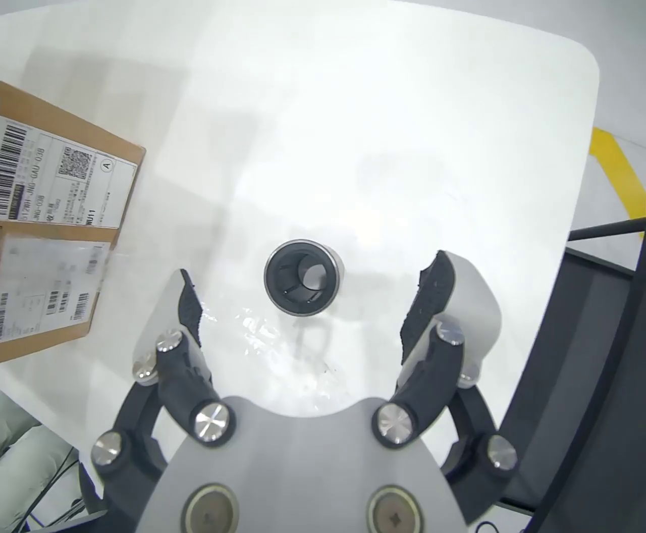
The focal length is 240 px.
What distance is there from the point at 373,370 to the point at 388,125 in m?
0.224

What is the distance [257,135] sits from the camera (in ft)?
0.763

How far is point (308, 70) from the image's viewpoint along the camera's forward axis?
228mm

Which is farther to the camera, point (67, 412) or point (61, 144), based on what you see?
point (67, 412)

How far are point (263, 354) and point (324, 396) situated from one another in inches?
2.83

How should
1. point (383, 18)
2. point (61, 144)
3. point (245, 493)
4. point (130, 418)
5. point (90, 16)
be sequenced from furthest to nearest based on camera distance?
point (90, 16)
point (383, 18)
point (61, 144)
point (130, 418)
point (245, 493)

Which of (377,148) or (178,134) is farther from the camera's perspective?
(178,134)

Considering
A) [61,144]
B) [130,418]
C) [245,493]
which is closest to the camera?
[245,493]

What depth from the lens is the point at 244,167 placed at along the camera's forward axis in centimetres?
23.4

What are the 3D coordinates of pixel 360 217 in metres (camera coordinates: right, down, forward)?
(0.040, -0.035, 0.214)

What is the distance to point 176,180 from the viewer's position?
24.7 centimetres

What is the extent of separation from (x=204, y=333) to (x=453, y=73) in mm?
349

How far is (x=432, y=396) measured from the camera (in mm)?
63

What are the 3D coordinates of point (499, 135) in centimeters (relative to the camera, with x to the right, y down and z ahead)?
(16.3, -10.6, 19.6)

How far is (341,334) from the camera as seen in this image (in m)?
0.220

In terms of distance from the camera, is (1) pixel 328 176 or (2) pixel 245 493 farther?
(1) pixel 328 176

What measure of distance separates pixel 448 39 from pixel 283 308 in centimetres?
28.5

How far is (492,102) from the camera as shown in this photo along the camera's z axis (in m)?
0.198

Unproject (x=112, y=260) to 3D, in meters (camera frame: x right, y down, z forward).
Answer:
(-0.229, 0.004, 0.263)

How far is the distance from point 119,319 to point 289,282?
230 mm

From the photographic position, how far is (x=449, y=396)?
0.063 m

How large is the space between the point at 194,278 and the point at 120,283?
96mm

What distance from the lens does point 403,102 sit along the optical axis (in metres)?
0.211
